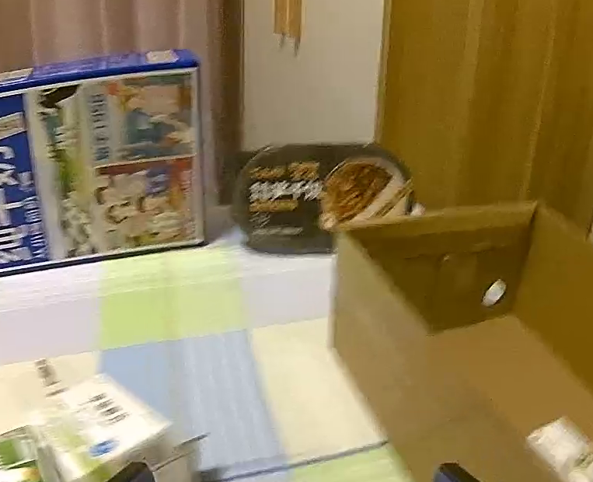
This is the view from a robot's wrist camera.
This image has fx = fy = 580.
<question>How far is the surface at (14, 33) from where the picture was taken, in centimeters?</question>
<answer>Approximately 131 cm</answer>
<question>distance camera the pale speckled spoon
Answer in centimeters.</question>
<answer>Can't see any pale speckled spoon</answer>
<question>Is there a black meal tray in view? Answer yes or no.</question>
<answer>Yes</answer>
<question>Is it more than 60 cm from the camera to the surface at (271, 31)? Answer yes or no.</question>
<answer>Yes</answer>
